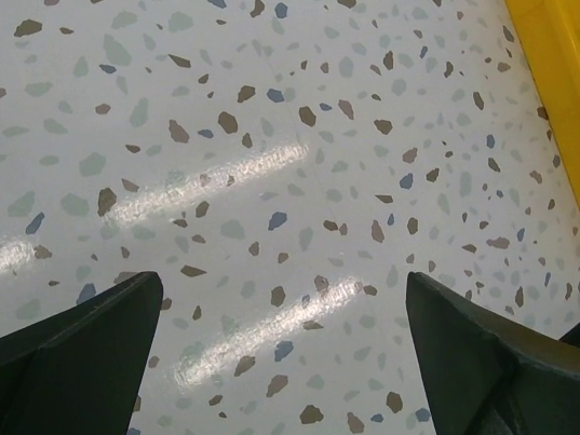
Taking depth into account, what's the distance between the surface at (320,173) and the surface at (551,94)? 29.9 cm.
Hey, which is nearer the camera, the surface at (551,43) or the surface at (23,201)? The surface at (23,201).
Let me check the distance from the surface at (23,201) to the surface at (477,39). 45.8 cm.
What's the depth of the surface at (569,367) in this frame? 6.8 cm.
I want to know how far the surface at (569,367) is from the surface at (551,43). 48.4 cm.
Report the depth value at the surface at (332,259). 35.7 cm.
